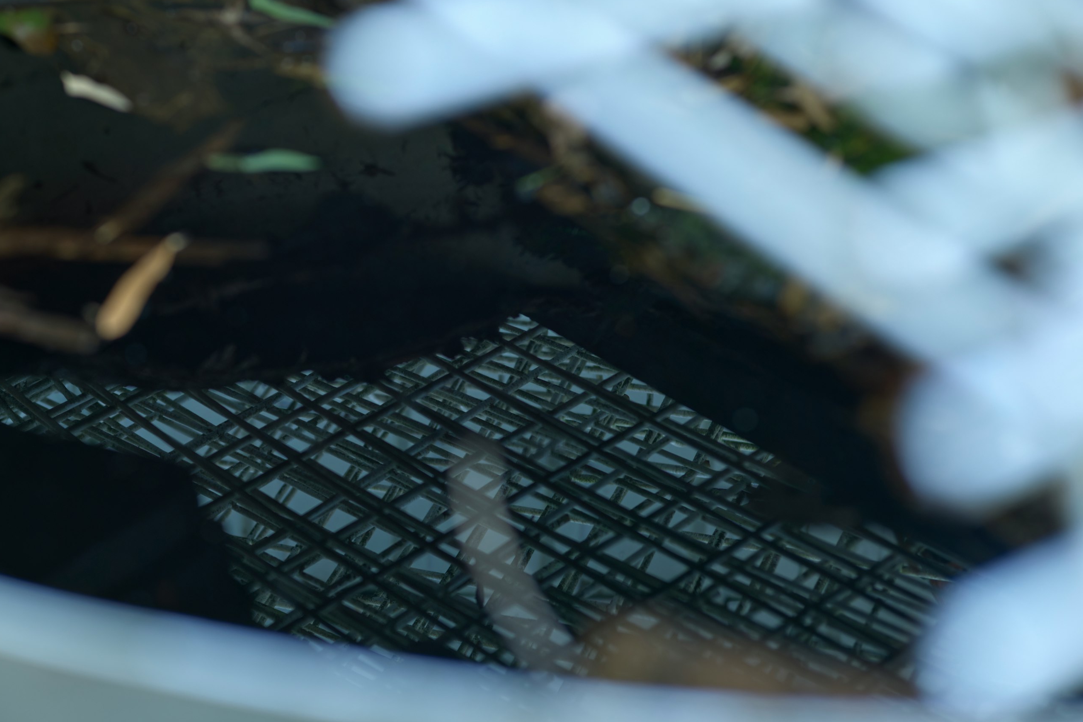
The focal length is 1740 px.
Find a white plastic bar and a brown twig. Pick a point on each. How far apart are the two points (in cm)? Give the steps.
White plastic bar: at (799, 207), depth ≈ 45.5 cm
Brown twig: at (24, 248), depth ≈ 50.1 cm
Difference across the image ≈ 21.0 cm
Depth difference = 50.1 - 45.5 = 4.6 cm
Total distance = sqrt(difference across the image^2 + depth difference^2) = sqrt(21.0^2 + 4.6^2) = 21.5 cm
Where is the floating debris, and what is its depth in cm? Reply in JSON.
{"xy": [264, 163], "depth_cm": 54.8}
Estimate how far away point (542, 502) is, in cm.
47.5
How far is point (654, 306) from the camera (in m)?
0.532
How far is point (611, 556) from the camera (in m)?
0.464
